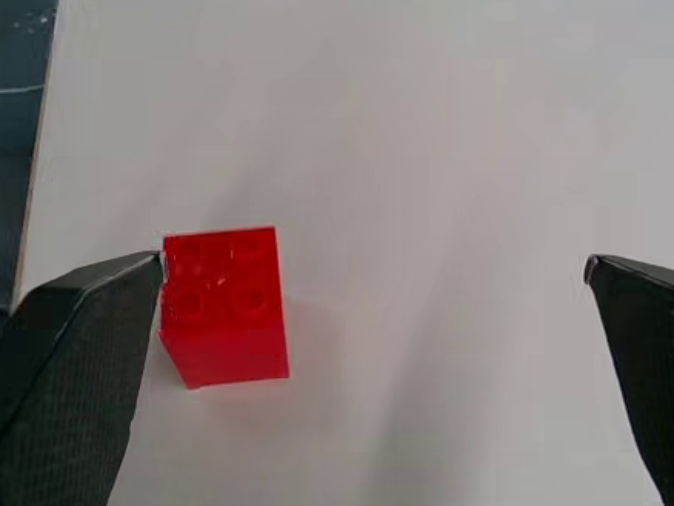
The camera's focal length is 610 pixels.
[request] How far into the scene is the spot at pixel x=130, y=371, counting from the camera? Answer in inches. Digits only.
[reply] 3.4
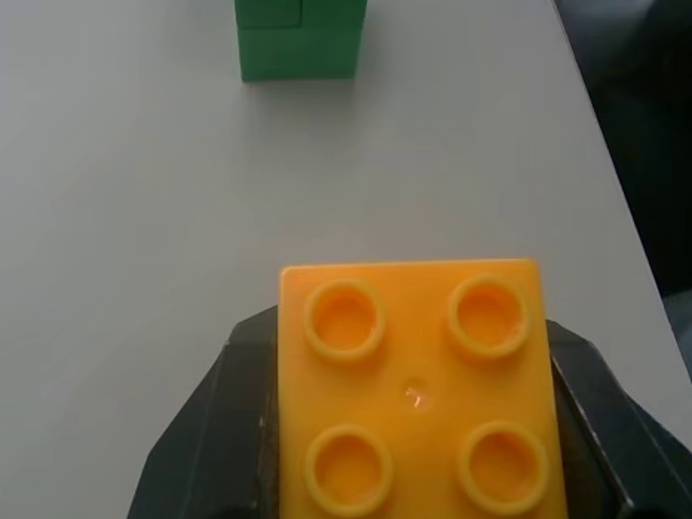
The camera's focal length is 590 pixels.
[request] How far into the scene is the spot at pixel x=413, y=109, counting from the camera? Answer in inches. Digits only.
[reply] 6.5
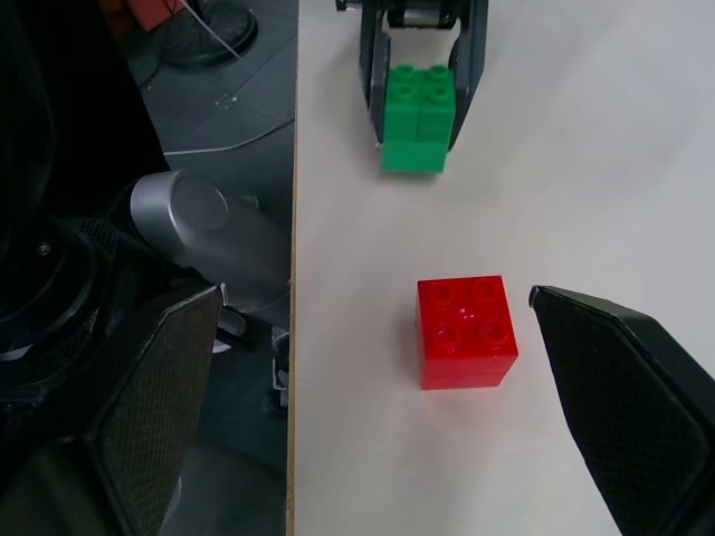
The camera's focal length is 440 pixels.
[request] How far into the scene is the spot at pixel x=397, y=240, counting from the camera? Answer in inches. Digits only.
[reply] 8.4
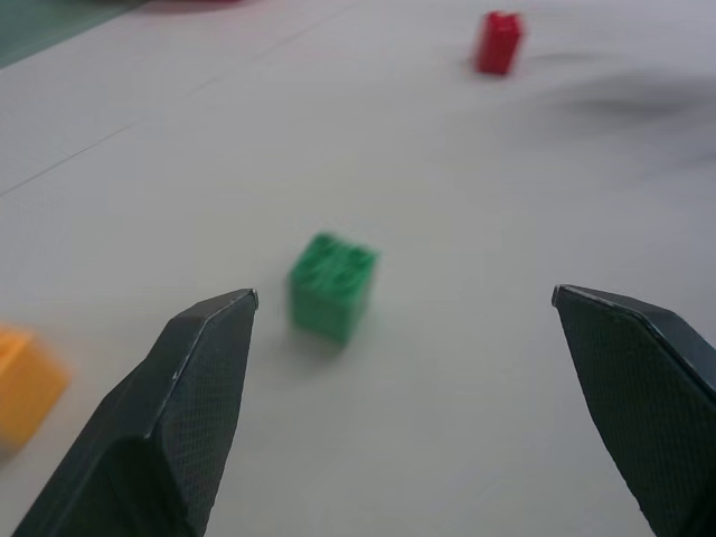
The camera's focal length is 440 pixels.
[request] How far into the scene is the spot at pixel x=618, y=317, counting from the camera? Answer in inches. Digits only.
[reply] 3.0
